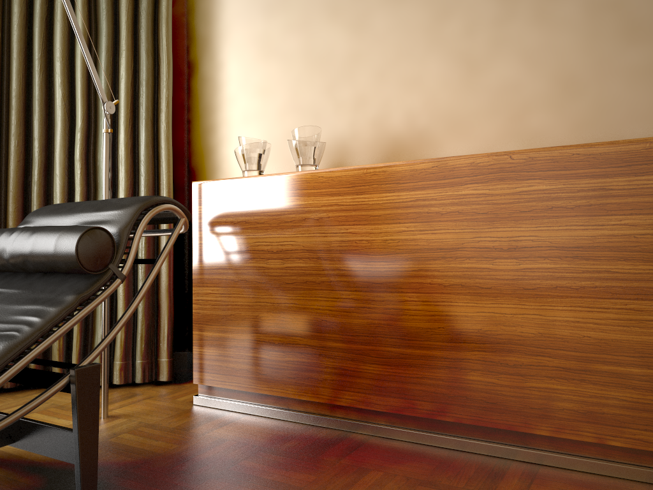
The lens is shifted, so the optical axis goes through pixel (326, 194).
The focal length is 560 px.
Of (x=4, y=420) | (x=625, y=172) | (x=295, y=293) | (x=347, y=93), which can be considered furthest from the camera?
(x=347, y=93)

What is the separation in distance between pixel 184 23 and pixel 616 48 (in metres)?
2.09

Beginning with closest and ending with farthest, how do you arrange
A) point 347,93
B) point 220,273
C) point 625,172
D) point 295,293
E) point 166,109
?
1. point 625,172
2. point 295,293
3. point 220,273
4. point 347,93
5. point 166,109

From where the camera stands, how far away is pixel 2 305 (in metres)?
1.55

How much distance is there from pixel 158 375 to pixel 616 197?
205cm

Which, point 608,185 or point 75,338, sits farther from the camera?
point 75,338

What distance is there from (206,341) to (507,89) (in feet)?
4.97

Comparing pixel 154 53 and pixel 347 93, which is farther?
pixel 154 53

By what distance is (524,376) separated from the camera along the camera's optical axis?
1.61 m

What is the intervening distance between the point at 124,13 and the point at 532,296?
224 cm

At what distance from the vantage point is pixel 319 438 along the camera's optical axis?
184cm

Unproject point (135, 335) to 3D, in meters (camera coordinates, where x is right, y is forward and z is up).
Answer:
(-0.89, 2.62, -0.66)

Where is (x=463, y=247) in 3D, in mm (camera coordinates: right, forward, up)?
(421, 1725, -164)

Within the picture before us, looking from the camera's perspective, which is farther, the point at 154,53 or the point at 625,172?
the point at 154,53

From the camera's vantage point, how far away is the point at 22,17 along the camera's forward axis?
2.61 metres

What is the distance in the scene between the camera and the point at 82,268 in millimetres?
1493

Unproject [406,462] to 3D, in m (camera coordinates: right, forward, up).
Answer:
(0.23, 1.63, -0.78)

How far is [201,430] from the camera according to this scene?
6.40ft

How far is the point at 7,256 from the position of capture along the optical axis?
162 centimetres

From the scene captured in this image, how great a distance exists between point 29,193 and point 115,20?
92 centimetres

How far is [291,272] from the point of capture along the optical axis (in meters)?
2.04

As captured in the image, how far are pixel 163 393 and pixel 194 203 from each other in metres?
0.85

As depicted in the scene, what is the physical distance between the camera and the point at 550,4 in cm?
206
